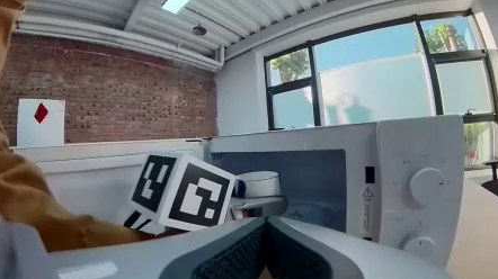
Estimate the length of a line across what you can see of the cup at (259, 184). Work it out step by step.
Real size ≈ 5.2 cm
Endpoints: (244, 185), (278, 183)
Size in pixels = √((278 - 244)² + (185 - 183)²) = 34 px
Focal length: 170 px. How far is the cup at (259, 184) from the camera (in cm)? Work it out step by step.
Depth = focal length × real size / size in pixels = 170 × 5.2 / 34 = 26.0 cm
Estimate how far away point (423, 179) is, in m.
0.135
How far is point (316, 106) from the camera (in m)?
2.562
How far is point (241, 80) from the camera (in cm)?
303.6
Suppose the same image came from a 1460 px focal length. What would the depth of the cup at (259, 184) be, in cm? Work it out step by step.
Depth = focal length × real size / size in pixels = 1460 × 5.2 / 34 = 223.3 cm
